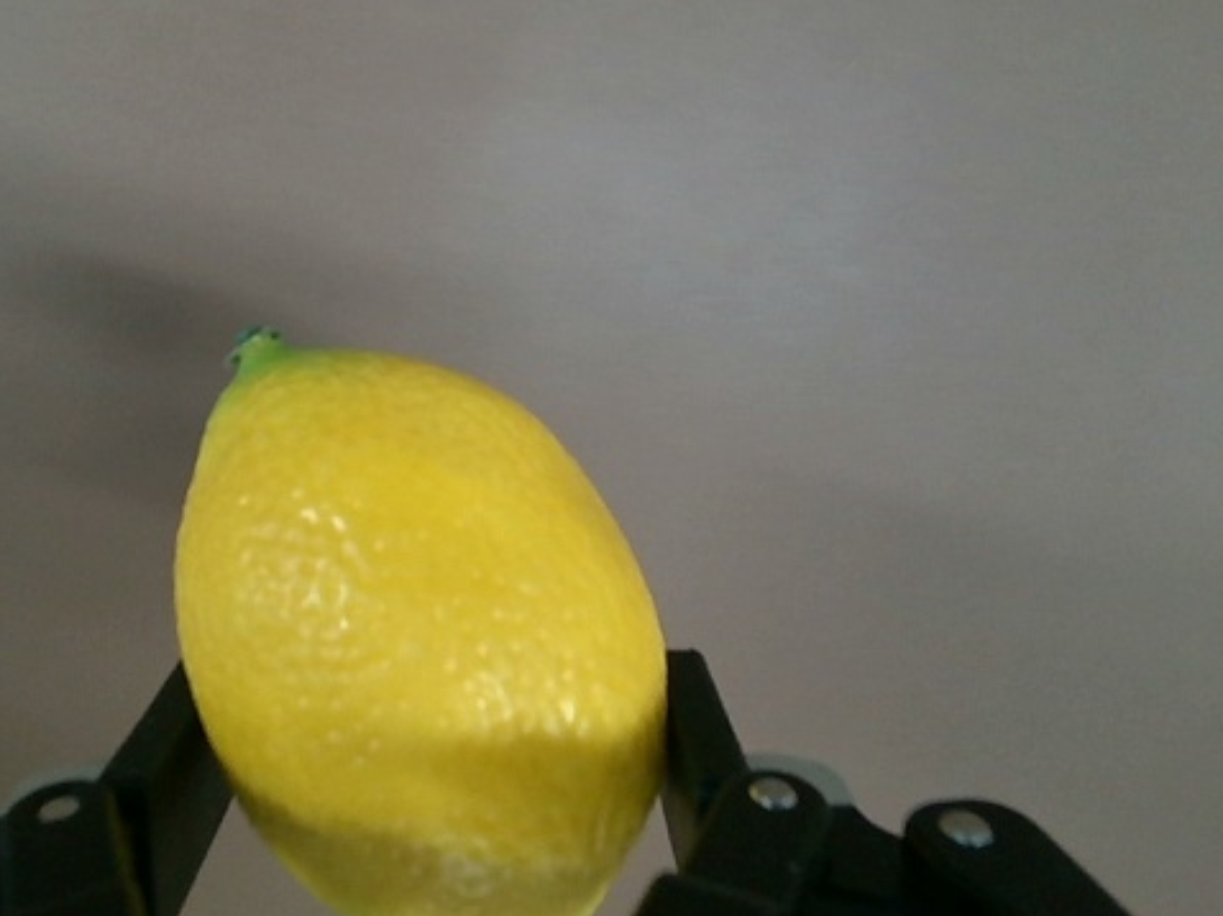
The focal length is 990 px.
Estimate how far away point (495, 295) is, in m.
0.36
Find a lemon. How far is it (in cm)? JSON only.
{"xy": [420, 640], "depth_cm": 12.1}
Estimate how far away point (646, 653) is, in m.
0.13
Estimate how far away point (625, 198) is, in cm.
35.9
